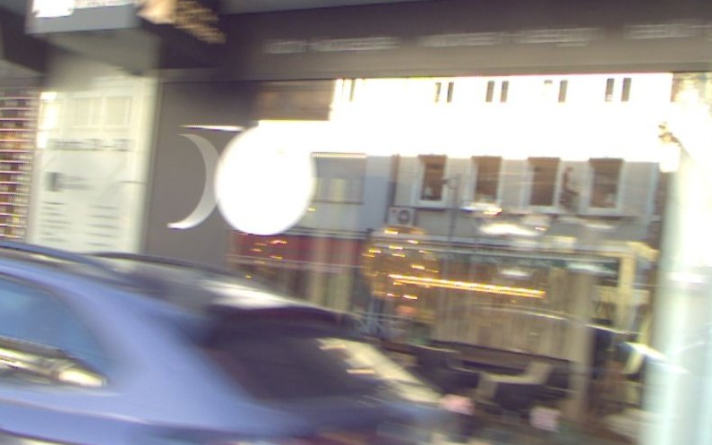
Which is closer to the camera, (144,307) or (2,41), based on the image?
(144,307)

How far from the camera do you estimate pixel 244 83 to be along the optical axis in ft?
23.9

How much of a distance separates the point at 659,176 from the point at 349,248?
4.49 m

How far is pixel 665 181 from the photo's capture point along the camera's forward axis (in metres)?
10.4

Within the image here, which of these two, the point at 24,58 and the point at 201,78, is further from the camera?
the point at 24,58

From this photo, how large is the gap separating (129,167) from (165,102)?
0.66 meters

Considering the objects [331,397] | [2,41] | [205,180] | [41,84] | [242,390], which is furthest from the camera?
[41,84]

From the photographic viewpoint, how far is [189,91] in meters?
7.54

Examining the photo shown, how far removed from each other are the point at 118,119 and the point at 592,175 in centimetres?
557

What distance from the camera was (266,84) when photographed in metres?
7.30

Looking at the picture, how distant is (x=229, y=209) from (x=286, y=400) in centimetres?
483

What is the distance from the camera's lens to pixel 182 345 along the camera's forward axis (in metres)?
2.59

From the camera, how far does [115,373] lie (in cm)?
247

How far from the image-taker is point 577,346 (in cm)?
1156

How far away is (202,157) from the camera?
741 centimetres

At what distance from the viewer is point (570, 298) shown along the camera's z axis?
12.0 m

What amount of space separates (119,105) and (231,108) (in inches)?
48.6

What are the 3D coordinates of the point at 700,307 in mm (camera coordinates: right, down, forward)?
(2082, 509, 5512)

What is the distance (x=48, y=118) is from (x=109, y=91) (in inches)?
31.3

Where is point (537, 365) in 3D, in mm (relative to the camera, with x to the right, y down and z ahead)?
(2090, 1611, 10334)

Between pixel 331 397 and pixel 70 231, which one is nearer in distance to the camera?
pixel 331 397

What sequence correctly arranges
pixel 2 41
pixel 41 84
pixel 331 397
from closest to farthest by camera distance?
pixel 331 397 < pixel 2 41 < pixel 41 84

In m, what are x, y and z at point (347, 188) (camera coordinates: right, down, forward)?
(-0.16, -0.47, 13.10)
